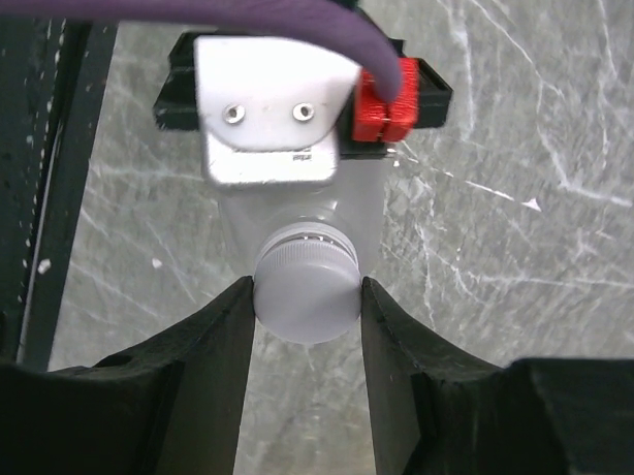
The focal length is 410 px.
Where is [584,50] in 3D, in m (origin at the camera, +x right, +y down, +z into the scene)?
(0.249, -0.174, 0.371)

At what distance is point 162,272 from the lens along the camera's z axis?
38.6 centimetres

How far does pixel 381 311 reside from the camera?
0.11 meters

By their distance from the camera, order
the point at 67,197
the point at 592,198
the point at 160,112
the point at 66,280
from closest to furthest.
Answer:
the point at 160,112, the point at 67,197, the point at 66,280, the point at 592,198

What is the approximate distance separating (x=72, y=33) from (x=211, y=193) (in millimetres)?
158

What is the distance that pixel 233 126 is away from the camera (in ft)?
0.38

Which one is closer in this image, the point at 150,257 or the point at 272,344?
the point at 150,257

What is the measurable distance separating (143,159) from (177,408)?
31.6 centimetres

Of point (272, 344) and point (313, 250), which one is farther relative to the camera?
point (272, 344)

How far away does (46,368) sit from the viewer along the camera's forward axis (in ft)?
1.34

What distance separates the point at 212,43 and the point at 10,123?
295 millimetres

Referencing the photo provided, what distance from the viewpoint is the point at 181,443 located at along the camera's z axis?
7.4 centimetres

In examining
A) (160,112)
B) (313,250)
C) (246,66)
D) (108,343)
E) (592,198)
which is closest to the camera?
(246,66)

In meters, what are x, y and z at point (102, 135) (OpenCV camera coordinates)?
(-0.177, -0.084, 0.334)

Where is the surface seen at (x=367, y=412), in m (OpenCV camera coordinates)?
(0.062, 0.215, 0.497)

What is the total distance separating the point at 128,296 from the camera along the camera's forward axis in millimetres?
391

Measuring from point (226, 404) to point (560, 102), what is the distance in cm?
41.9

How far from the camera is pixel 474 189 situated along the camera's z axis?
40.6cm

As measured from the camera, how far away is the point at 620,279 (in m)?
0.48

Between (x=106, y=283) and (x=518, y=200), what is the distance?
41.9 centimetres

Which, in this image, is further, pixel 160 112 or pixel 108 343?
pixel 108 343

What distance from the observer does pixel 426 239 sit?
419mm

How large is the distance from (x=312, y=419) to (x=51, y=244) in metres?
0.34
